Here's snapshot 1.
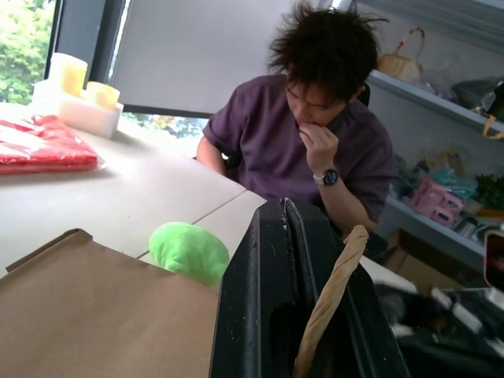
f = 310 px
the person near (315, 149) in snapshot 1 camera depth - 71 cm
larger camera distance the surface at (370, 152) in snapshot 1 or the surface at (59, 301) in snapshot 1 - the surface at (370, 152) in snapshot 1
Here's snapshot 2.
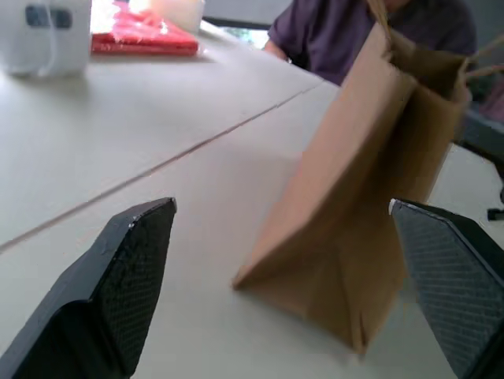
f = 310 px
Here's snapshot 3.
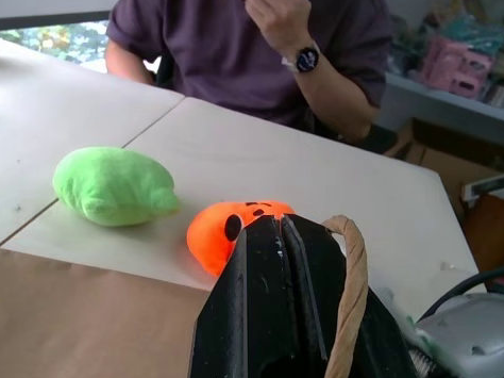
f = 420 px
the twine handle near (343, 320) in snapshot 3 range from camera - 6 cm
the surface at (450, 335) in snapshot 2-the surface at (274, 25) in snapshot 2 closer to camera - the surface at (450, 335) in snapshot 2
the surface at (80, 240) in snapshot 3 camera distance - 31 cm
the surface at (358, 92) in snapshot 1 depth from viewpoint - 72 cm
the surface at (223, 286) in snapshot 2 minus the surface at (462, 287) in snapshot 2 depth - 13 cm
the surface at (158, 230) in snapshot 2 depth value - 9 cm
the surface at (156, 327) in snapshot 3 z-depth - 26 cm
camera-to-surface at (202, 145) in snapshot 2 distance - 32 cm
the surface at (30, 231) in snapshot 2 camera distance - 19 cm
